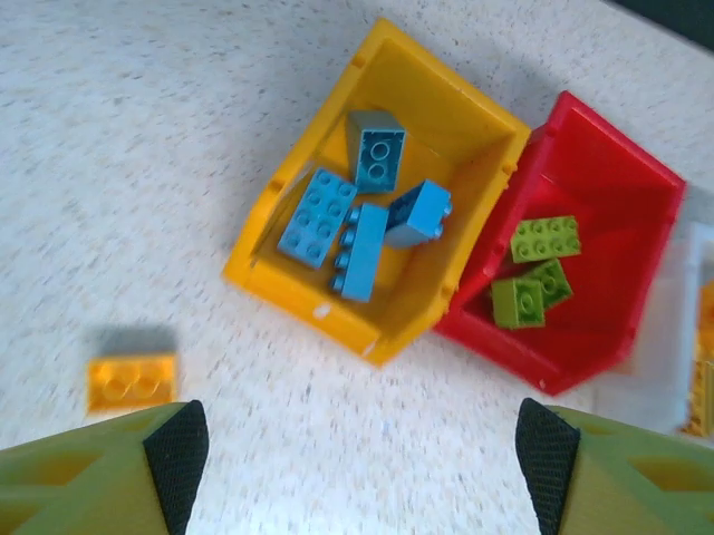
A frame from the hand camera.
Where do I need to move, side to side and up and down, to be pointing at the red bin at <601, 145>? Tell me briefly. Approximately 16.7 cm to the right and 1.1 cm up.
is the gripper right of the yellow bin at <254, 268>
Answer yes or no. yes
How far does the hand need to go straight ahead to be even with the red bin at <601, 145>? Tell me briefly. The red bin at <601, 145> is 24.6 cm ahead.
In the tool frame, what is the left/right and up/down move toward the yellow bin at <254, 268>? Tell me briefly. It's 6.5 cm to the left and 4.5 cm down.
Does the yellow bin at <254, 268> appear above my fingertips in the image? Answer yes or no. Yes.
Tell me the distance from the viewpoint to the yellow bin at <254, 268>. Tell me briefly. The camera is 25.7 cm from the yellow bin at <254, 268>.
